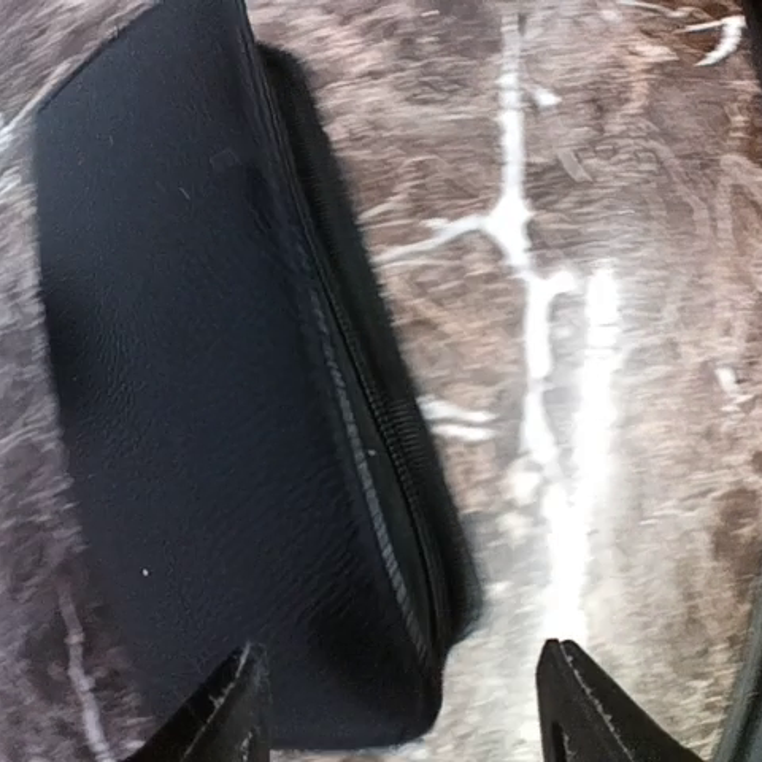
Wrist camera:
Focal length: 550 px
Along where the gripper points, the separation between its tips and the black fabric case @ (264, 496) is 0.056 meters.
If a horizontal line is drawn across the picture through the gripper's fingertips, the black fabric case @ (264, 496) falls above it.
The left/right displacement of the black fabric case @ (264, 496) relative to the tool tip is 0.038 meters left.
